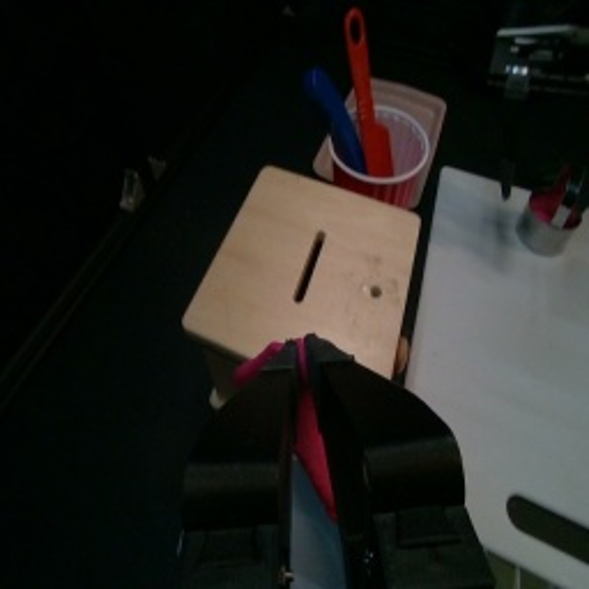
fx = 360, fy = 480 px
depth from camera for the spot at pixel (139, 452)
31 cm or so.
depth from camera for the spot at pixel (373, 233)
28 cm or so.
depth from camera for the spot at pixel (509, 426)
31 cm or so.
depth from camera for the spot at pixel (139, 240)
43 cm or so.
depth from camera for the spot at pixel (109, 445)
32 cm or so.
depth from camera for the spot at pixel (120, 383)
34 cm or so.
